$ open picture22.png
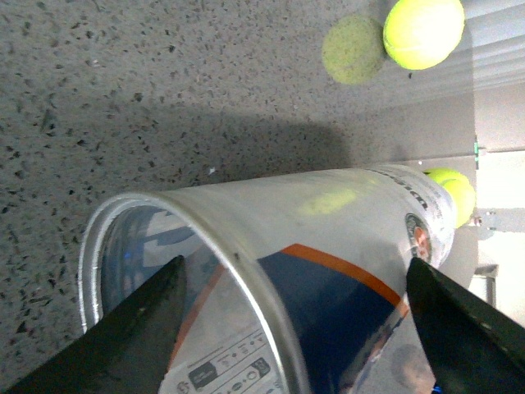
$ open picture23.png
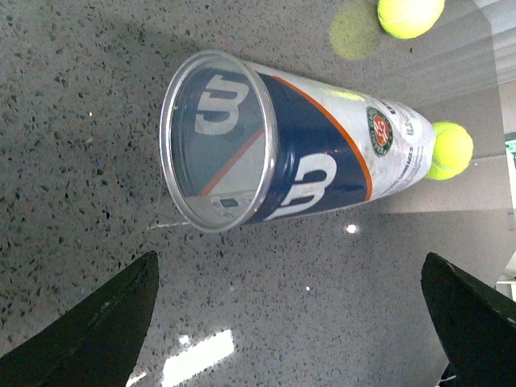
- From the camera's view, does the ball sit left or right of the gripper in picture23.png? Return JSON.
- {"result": "right"}
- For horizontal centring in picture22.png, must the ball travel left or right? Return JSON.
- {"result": "left"}
